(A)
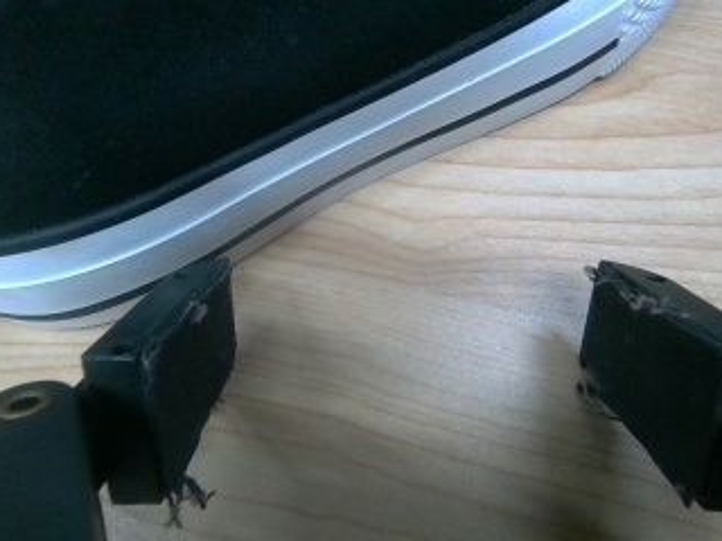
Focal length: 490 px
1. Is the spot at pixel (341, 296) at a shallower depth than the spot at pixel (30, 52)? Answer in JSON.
{"result": false}
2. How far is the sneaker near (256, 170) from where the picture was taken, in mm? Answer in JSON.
{"result_mm": 96}
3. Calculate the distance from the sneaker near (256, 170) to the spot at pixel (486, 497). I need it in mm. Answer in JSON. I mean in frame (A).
{"result_mm": 77}
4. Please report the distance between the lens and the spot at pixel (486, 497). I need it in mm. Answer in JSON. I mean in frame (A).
{"result_mm": 93}
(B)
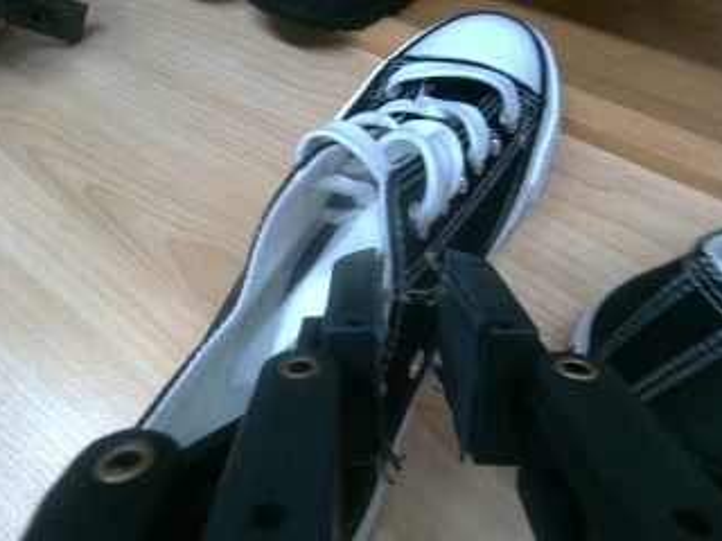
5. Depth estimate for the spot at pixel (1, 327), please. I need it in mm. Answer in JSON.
{"result_mm": 201}
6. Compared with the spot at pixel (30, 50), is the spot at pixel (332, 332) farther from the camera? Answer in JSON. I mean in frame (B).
{"result": false}
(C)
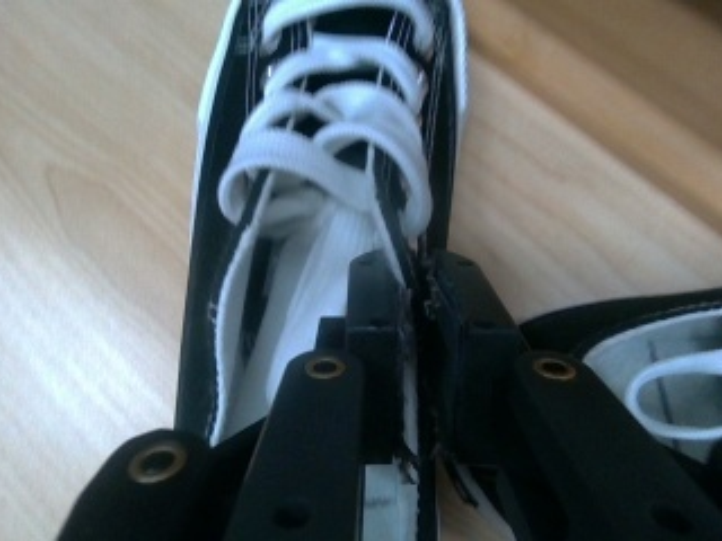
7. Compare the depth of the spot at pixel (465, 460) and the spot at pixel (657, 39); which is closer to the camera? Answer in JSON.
{"result": "spot at pixel (465, 460)"}
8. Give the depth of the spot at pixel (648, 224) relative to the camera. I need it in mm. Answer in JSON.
{"result_mm": 180}
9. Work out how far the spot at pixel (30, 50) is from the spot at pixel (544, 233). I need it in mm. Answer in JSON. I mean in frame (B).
{"result_mm": 316}
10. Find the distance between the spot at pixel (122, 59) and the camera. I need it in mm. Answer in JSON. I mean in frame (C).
{"result_mm": 200}
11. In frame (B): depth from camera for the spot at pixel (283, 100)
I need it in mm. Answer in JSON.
{"result_mm": 260}
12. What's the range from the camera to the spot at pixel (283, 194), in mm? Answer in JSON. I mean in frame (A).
{"result_mm": 105}
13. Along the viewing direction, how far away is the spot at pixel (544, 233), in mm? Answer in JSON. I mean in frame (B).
{"result_mm": 208}
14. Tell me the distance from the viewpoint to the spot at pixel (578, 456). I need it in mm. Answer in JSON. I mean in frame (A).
{"result_mm": 97}
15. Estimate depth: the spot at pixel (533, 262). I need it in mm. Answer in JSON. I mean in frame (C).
{"result_mm": 176}
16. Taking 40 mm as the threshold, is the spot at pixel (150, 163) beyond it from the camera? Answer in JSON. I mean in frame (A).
{"result": true}
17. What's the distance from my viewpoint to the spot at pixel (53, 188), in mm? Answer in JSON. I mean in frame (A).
{"result_mm": 79}
